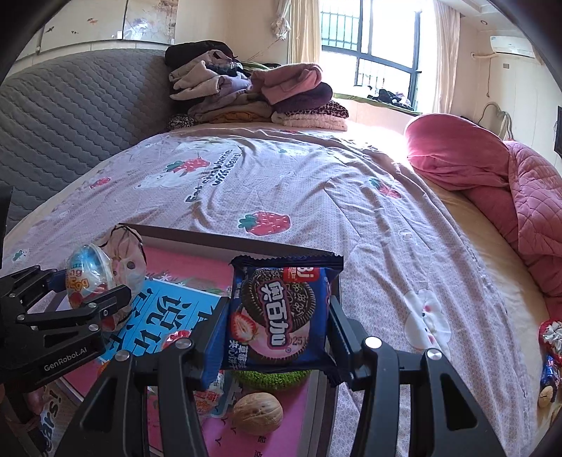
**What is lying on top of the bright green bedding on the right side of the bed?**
The bedding bunched up on the right side of the bed is pink, not green.

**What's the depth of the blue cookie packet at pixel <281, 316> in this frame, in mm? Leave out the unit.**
100

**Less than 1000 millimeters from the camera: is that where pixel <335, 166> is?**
Yes.

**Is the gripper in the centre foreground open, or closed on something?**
Closed on a packet

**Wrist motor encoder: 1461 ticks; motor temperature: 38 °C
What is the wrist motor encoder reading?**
The wrist motor encoder reads 1461 ticks.

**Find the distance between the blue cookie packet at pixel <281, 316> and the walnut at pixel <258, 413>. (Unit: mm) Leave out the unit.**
71

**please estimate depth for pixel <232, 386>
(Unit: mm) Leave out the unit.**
139

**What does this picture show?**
Black robot grippers are over a bed with a patterned sheet, one holding a dark shiny packet above a pink-lined tray of small items, with folded clothes and a window behind.

